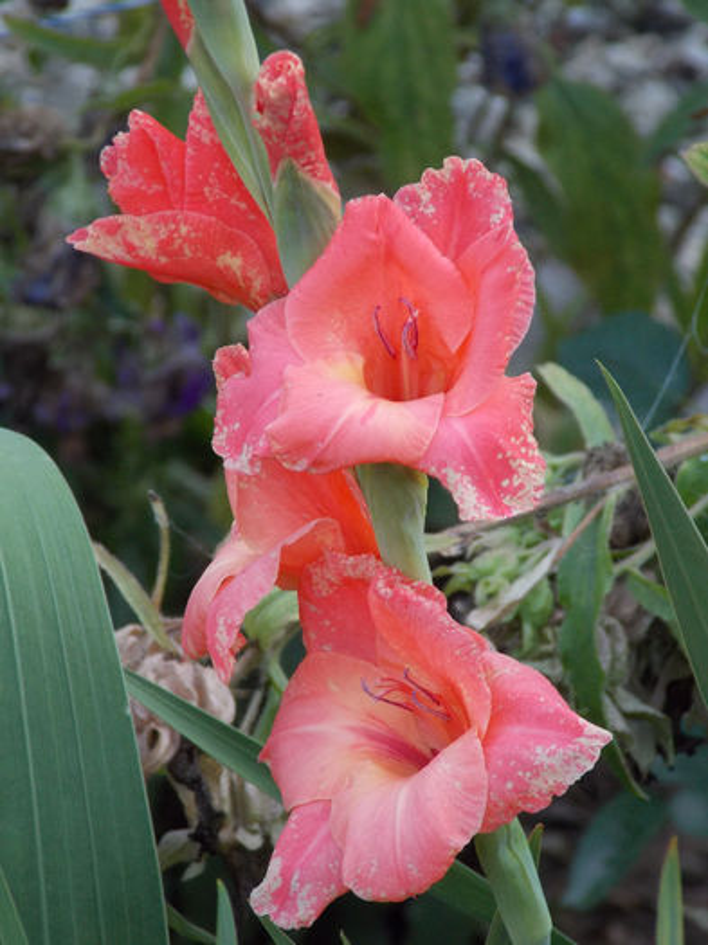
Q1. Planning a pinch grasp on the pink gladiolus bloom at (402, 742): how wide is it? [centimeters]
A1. 9.2

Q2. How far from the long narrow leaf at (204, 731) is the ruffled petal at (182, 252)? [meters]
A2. 0.172

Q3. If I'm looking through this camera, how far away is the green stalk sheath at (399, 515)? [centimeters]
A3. 51.6

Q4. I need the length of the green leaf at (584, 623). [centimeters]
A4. 10.1

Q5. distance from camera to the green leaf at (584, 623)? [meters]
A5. 0.712

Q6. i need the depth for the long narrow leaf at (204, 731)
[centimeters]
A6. 62.3

